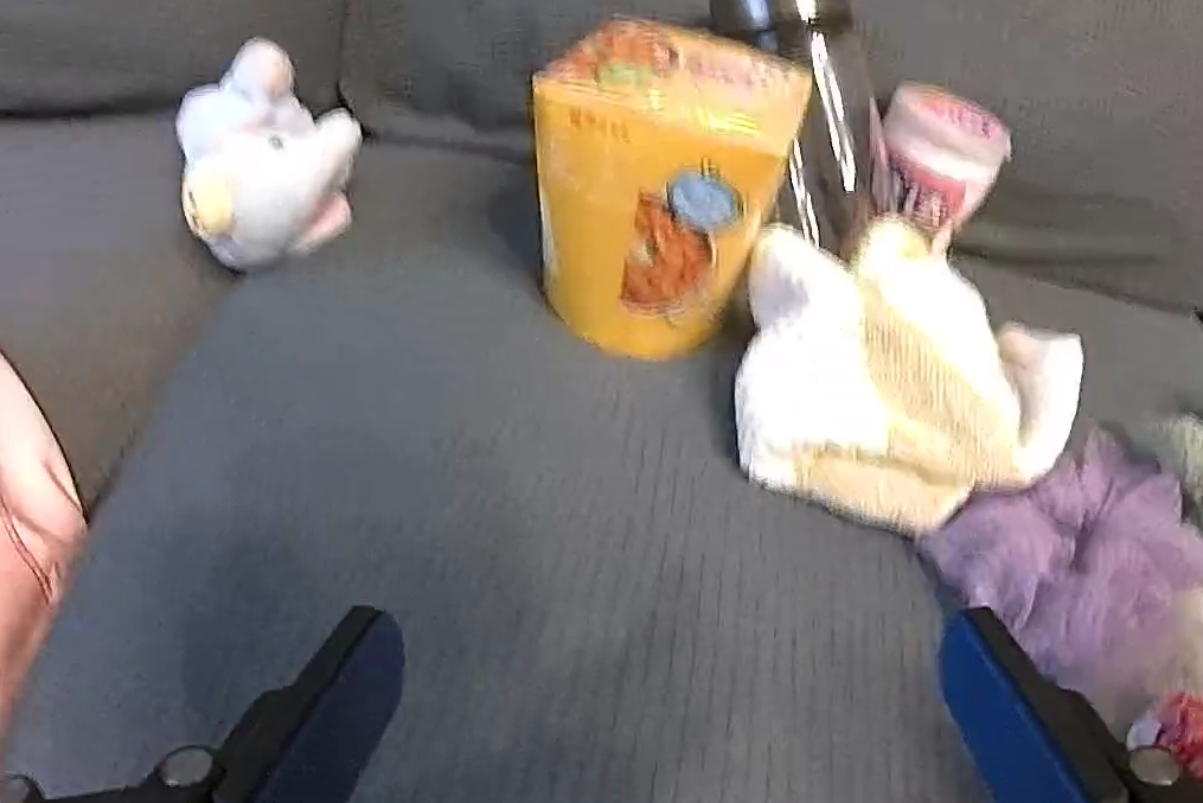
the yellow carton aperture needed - 8 cm
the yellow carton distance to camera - 21 cm
